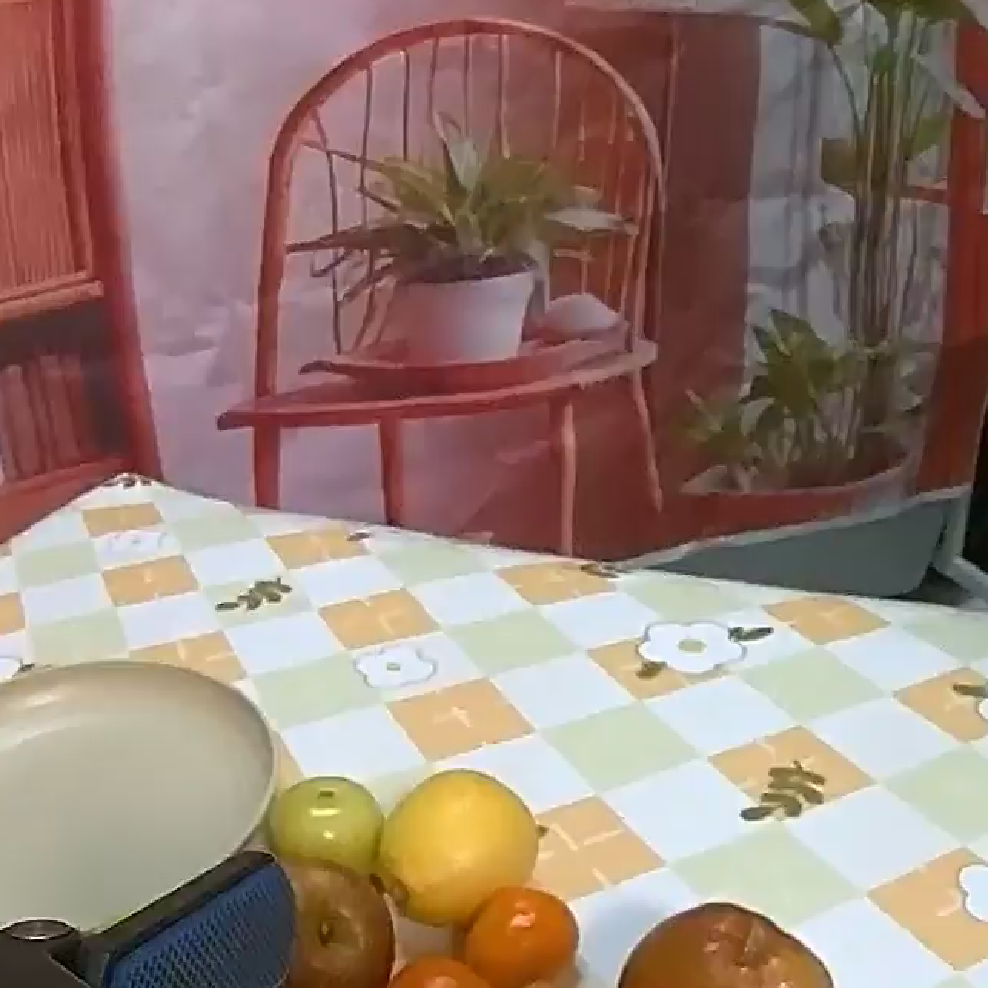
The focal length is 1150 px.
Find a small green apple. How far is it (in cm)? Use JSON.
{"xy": [331, 821], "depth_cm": 41.8}
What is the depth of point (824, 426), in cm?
136.8
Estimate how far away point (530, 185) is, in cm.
105.5
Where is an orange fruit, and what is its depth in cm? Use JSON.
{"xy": [518, 939], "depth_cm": 38.2}
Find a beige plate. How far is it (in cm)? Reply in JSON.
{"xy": [66, 793], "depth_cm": 46.4}
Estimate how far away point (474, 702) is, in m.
0.558
